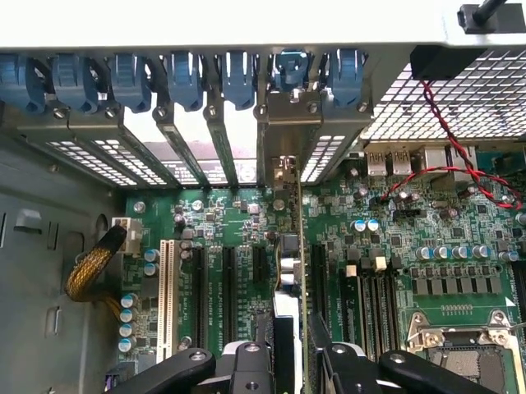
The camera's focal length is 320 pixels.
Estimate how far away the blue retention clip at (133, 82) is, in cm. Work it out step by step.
Real span: about 1.3 cm
Endpoints: (111, 86), (147, 80)
Apparent span = sqrt((147 - 111)^2 + (86 - 80)^2) = 36 px
Depth = focal length * real span / apparent span = 320 * 1.3 / 36 = 11.6 cm
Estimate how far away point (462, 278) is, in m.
0.223
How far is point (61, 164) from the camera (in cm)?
16.8
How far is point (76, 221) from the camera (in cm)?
18.3
